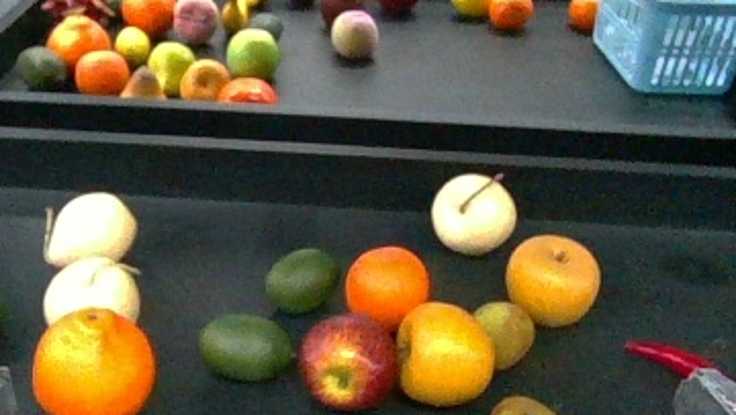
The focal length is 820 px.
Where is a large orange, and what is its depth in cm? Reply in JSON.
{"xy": [93, 369], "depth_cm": 63.3}
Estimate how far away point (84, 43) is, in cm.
135.8
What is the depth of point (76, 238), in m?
0.824
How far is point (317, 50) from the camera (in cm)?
156.7
